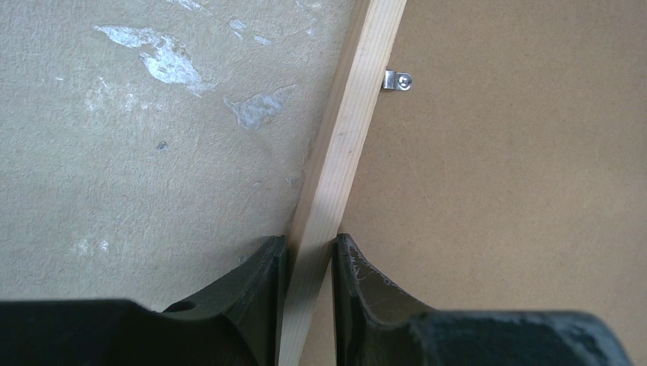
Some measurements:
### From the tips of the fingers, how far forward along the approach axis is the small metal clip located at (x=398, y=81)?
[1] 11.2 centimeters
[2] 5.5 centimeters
2

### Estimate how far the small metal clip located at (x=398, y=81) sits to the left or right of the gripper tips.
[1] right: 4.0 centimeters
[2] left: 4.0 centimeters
1

